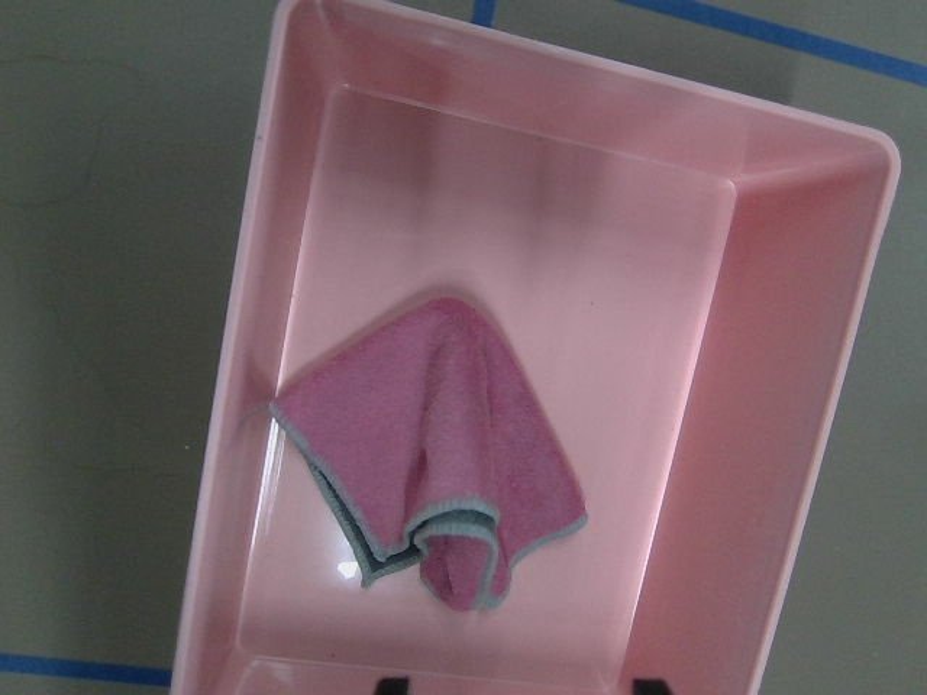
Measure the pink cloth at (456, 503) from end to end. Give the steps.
True size ~ 16.3 cm
Opposite edges: (367, 336), (505, 594)
Size in the image = sqrt((505 - 367)**2 + (594 - 336)**2) = 293 px
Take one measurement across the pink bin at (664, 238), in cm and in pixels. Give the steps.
True size ~ 24.4 cm
Opposite edges: (225, 339), (826, 434)
Size in the image = sqrt((826 - 225)**2 + (434 - 339)**2) = 608 px
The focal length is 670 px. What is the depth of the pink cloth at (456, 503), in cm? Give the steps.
Depth = focal length * true size / size in the image = 670 * 16.3 / 293 = 37.3 cm
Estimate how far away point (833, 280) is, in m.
0.288
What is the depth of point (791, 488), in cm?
29.0
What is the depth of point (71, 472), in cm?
33.9
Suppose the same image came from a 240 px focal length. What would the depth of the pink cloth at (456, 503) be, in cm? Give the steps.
Depth = focal length * true size / size in the image = 240 * 16.3 / 293 = 13.4 cm
